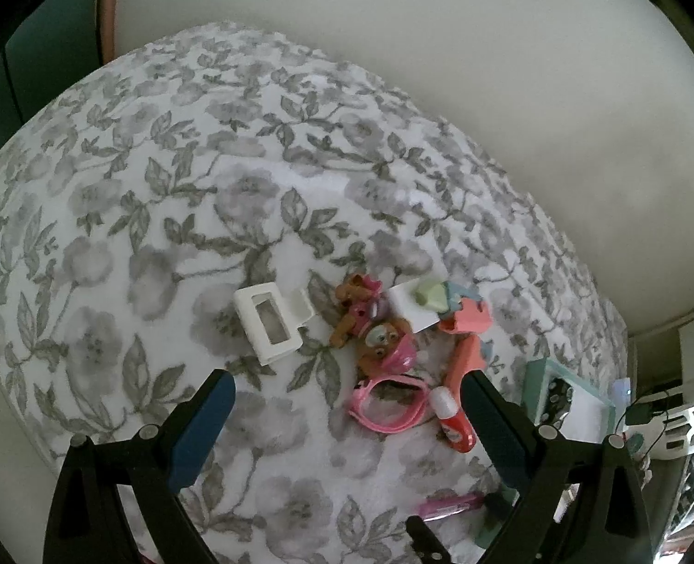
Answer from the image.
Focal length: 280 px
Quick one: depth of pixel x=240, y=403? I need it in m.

Roughly 0.180 m.

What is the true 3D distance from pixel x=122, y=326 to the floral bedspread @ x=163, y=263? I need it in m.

Roughly 0.062 m.

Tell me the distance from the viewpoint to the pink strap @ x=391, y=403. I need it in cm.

Roughly 21.6 cm.

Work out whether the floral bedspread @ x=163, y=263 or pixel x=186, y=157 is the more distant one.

Pixel x=186, y=157.

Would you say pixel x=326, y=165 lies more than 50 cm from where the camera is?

No.

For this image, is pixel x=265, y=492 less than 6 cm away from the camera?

No.

